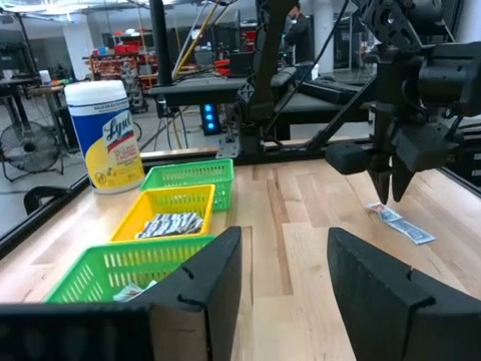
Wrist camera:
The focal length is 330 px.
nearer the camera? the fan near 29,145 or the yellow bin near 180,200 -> yellow bin
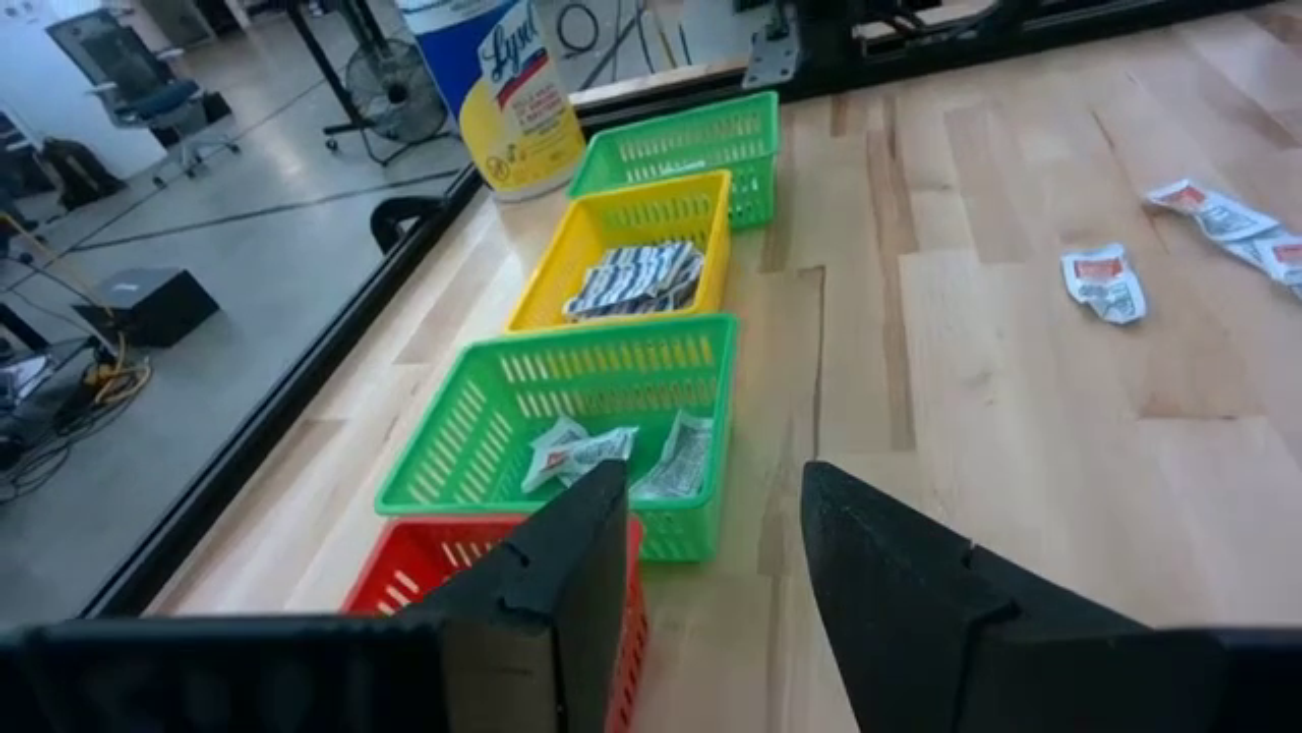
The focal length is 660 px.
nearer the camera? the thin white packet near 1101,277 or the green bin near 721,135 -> thin white packet
